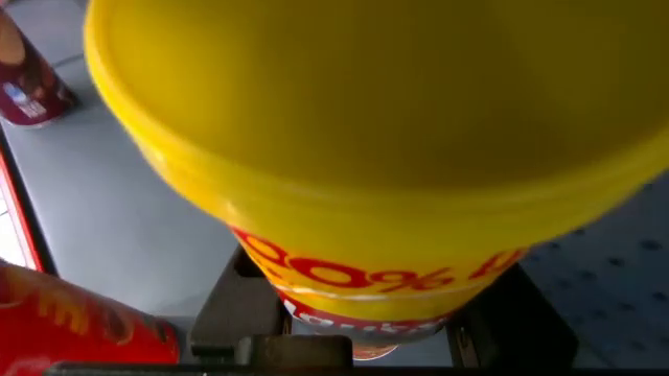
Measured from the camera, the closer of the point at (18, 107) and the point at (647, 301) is the point at (647, 301).
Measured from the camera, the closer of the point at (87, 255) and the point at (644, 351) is the point at (644, 351).
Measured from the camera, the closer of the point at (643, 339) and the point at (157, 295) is the point at (643, 339).
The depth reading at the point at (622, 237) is 7.8 inches.
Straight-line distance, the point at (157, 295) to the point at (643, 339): 13.3 inches.
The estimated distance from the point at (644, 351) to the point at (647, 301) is 1.8 inches.
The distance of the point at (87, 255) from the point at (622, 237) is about 15.0 inches.
